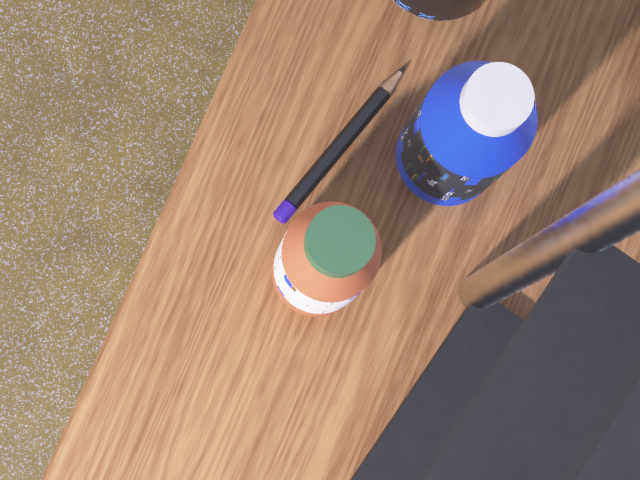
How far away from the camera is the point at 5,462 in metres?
1.50

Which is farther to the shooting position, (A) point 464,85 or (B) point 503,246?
(B) point 503,246

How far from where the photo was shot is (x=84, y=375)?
152.0 cm

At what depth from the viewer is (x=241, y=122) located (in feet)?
2.43

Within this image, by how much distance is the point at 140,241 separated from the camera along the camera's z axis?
154.7 centimetres

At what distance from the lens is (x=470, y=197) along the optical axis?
0.73m

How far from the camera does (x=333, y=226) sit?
0.63 m

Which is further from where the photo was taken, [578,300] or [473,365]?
[473,365]

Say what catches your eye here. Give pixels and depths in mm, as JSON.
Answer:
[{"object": "bottle", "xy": [326, 258], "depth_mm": 625}]

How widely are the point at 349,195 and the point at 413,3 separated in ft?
0.33

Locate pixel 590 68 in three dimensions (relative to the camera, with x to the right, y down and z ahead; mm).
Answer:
(141, -89, 763)

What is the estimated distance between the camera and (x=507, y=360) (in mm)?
528

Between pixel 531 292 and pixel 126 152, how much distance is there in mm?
883

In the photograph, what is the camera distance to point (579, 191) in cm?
75.3

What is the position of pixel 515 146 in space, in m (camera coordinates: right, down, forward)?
(0.087, -0.042, 0.652)

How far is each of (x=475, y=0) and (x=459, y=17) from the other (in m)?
0.03

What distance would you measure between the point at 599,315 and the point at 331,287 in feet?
0.49

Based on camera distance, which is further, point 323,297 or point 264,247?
point 264,247
